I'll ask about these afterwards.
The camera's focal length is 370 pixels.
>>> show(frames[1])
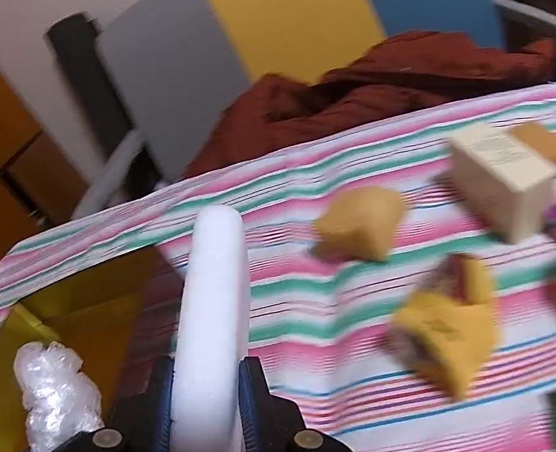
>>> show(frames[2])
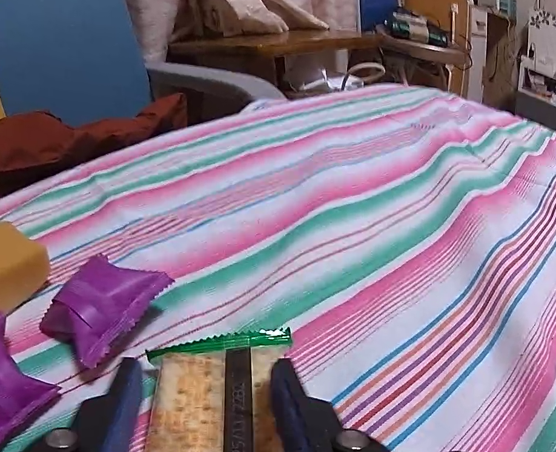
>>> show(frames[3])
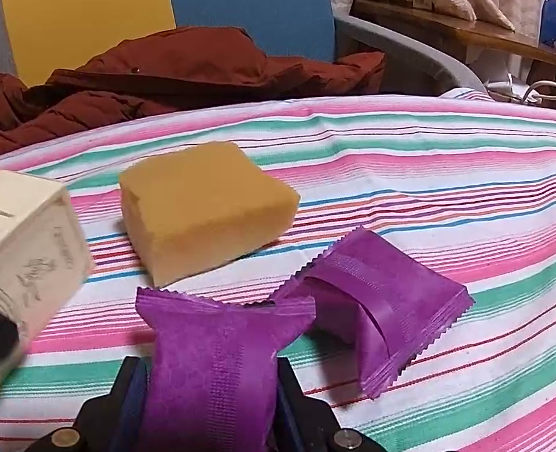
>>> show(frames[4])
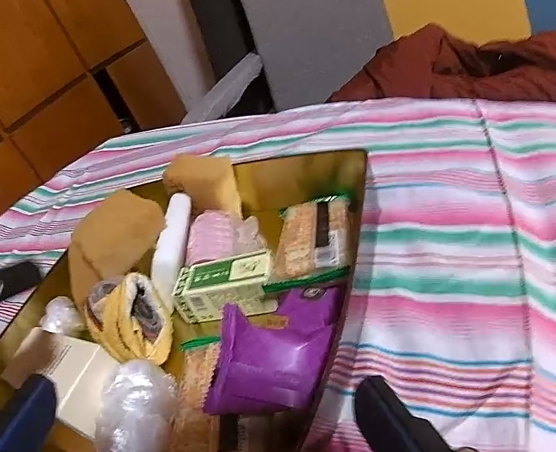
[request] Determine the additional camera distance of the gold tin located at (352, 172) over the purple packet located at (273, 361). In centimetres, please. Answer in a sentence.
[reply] Along the optical axis, the gold tin located at (352, 172) is offset behind the purple packet located at (273, 361) by 13.2 cm.
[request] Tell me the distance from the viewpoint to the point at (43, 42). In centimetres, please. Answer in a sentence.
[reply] Relative to the camera, the point at (43, 42) sits at a depth of 84.0 cm.
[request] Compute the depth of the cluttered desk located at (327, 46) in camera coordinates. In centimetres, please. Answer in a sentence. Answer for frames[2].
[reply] The camera is separated from the cluttered desk located at (327, 46) by 95.8 cm.
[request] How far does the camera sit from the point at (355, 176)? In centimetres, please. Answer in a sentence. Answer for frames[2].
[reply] The point at (355, 176) lies at roughly 29.6 cm from the camera.
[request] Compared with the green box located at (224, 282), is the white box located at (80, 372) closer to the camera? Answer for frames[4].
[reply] yep
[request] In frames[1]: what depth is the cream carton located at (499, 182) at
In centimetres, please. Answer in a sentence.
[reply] Seen from the camera, the cream carton located at (499, 182) lies at a depth of 24.0 cm.
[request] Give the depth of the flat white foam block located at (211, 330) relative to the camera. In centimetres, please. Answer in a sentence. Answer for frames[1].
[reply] The camera's distance to the flat white foam block located at (211, 330) comes out to 11.6 cm.
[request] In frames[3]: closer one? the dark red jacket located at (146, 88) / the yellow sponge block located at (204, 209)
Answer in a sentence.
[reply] Of the dark red jacket located at (146, 88) and the yellow sponge block located at (204, 209), the shallower in depth is the yellow sponge block.
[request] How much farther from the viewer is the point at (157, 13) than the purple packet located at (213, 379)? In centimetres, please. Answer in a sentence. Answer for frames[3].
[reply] Subtracting the depth of the purple packet located at (213, 379) from that of the point at (157, 13) gives 60.1 cm.
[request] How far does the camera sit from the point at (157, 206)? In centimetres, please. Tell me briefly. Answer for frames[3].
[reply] The depth of the point at (157, 206) is 14.7 cm.
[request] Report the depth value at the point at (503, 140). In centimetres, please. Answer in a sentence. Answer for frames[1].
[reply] The point at (503, 140) has a depth from the camera of 26.6 cm.
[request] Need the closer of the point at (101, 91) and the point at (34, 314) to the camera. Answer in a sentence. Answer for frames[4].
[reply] When the point at (101, 91) and the point at (34, 314) are compared by distance to the camera, the closer is the point at (34, 314).
